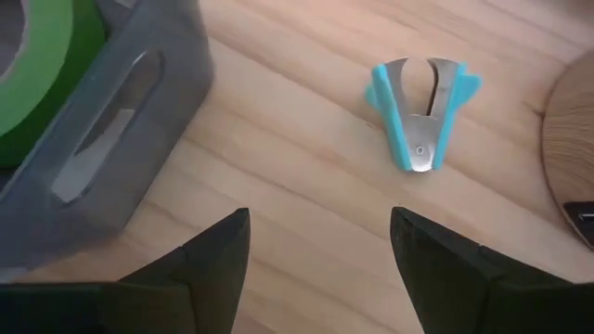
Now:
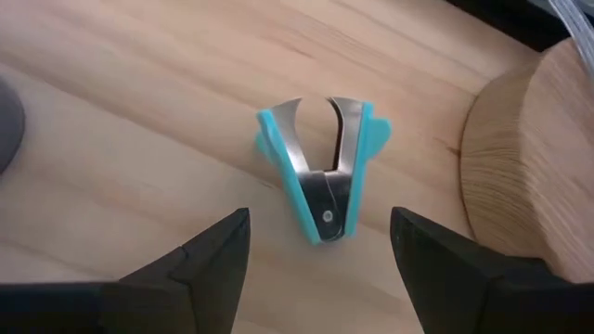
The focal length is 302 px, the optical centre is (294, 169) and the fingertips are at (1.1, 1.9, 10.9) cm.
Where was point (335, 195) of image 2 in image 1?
[427, 134]
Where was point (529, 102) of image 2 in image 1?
out of view
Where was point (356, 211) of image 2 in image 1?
[444, 149]
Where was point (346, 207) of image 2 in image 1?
[436, 145]
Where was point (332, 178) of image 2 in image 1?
[426, 121]
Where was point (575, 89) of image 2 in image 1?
out of view
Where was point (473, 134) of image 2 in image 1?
[560, 97]
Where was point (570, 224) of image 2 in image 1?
out of view
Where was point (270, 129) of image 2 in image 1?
[382, 79]
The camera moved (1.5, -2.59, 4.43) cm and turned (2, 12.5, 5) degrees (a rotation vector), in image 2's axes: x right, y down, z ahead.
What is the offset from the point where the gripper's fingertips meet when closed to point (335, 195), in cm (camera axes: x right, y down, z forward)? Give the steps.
In image 1: (427, 134)
Lens distortion: small
Corrected for the turn = (427, 134) rotated by (-2, -12.5, -5) degrees = (351, 139)
Parallax in y = 139 - 195 = -56 px
Pixels from centre = 139 - 169 = -30 px
Depth = (focal length * move down - pixels from centre * move ahead) / parallax = (302 * (-2.59) - (-30) * 4.43) / (-56) = (-782.18 - (-132.9)) / (-56) = -649.28 / (-56) = 11.6 cm
Right of the camera = (x - centre x) * depth / focal length = (335 - 294) * 11.6 / 302 = 1.6 cm
Down from the camera = (y - centre y) * depth / focal length = (195 - 169) * 11.6 / 302 = 1.0 cm
From the fingertips = (right, down, depth) - fingertips = (1.6, 1.0, 11.6) - (1.1, 1.9, 10.9) = (0.5, -0.9, 0.7) cm
Between the fingers? maybe
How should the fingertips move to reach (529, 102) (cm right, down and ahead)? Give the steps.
In image 1: out of view, so can't triangulate
Estimated depth ≈ 12.5 cm
Right of the camera ≈ 9.9 cm
Down from the camera ≈ -2.8 cm
From the fingertips = (right, down, depth) - fingertips = (9.9, -2.8, 12.5) - (1.1, 1.9, 10.9) = (8.8, -4.7, 1.6) cm
Between the fingers? no
